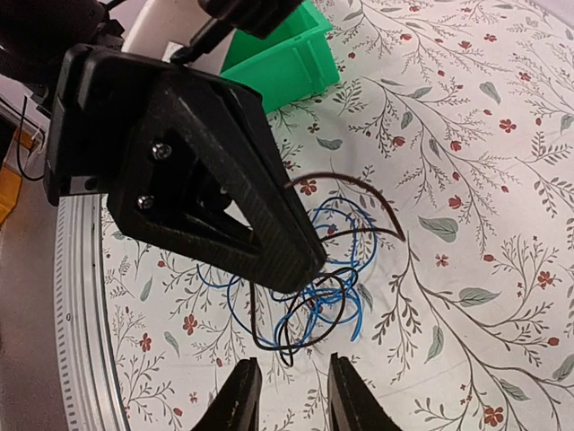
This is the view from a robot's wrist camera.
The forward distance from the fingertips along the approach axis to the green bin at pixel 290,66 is twenty-five centimetres.
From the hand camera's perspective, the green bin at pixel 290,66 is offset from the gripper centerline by ten centimetres up.
